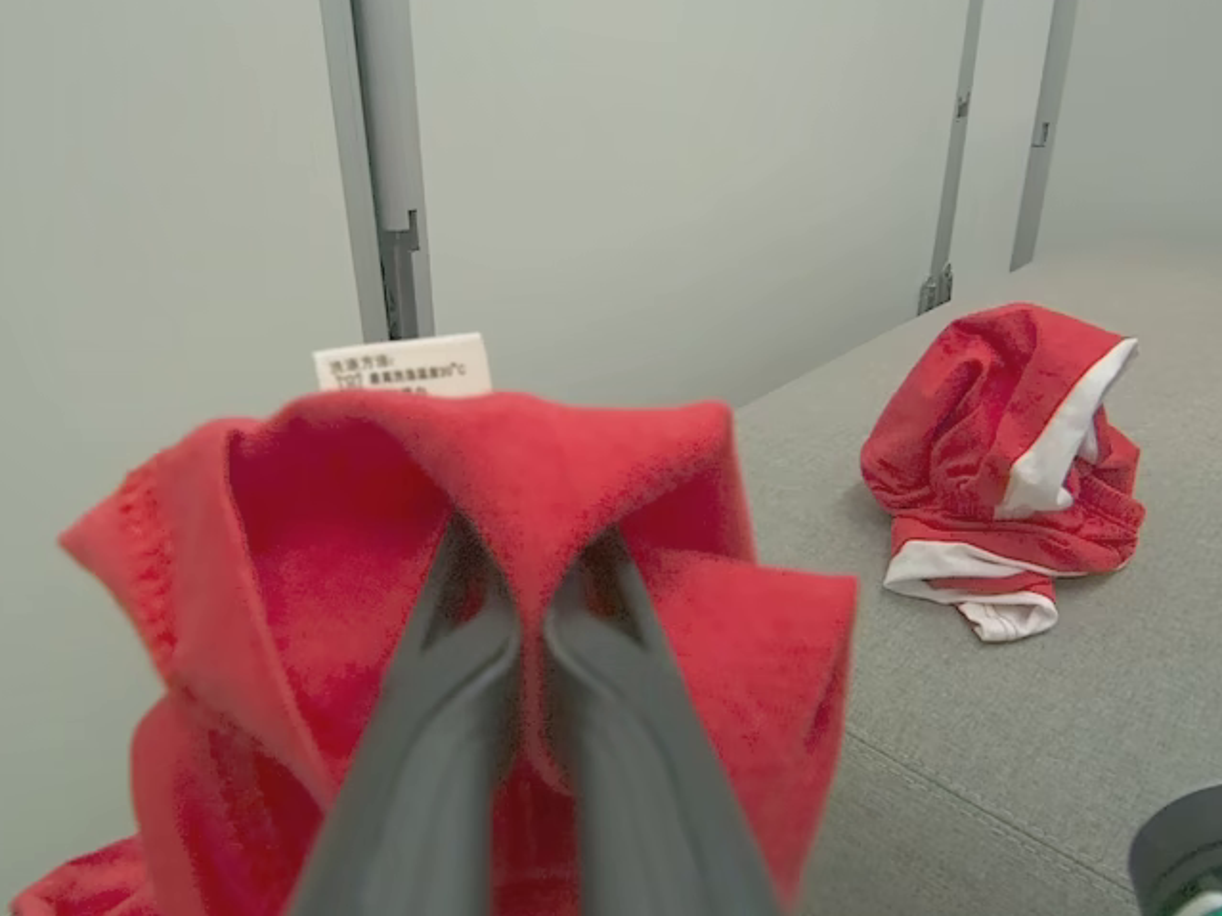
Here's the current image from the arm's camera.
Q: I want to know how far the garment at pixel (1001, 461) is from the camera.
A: Depth: 44.4 cm.
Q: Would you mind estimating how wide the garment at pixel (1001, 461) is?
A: Somewhere near 14.3 cm.
